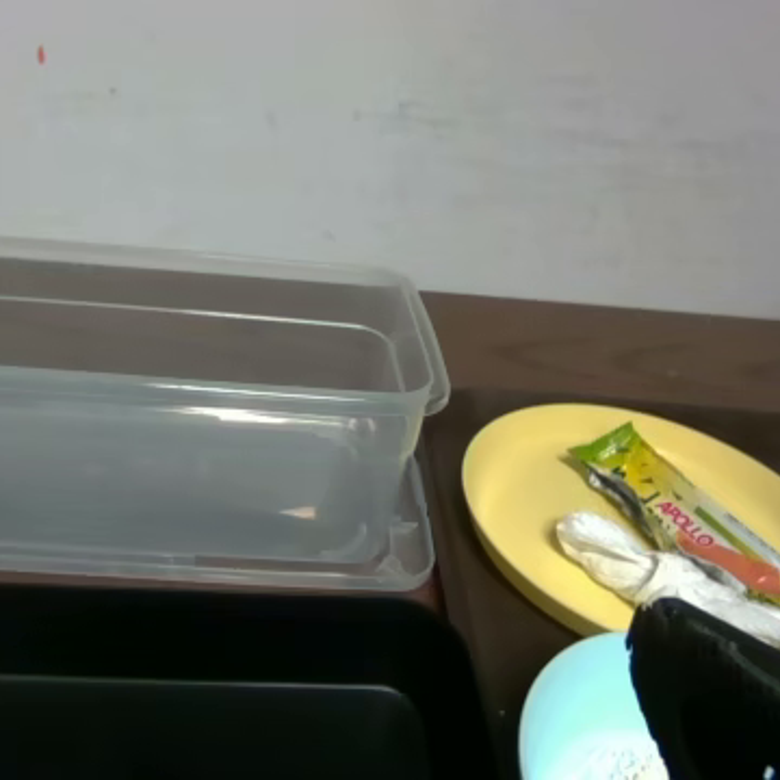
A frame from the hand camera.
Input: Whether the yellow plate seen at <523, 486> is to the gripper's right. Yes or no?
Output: Yes
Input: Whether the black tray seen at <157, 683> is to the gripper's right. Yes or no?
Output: No
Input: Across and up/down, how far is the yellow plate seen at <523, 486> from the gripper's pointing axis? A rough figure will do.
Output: Right 12 cm, down 14 cm
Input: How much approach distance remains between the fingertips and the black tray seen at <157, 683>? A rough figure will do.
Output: 12 cm
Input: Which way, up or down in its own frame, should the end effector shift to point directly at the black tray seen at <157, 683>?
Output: Down
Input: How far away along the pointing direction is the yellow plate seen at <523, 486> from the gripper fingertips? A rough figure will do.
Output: 25 cm
